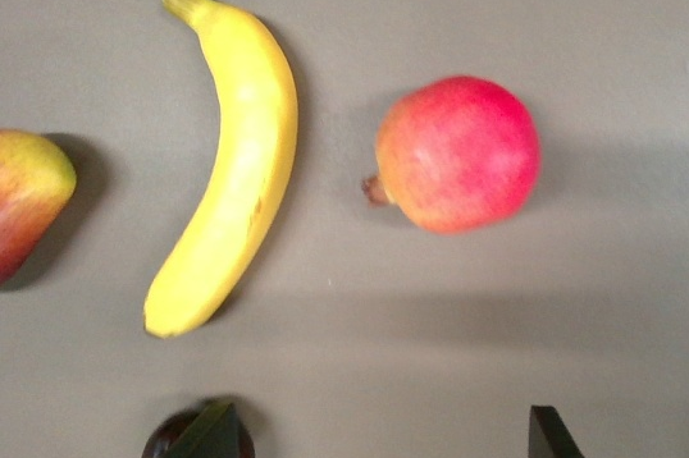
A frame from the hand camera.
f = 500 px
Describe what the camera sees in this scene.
Several pieces of fruit lie spread out on a plain surface, including a banana, a round fruit that looks like a pomegranate, and what looks like a mango cut off by the left edge. A dark rounded object is partly visible at the bottom, where the tips of the gripper's two fingers also show.
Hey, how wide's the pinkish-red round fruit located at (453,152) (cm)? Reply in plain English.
Roughly 7.5 cm.
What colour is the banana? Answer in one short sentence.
The banana is yellow.
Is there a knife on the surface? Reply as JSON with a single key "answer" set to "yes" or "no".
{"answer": "no"}
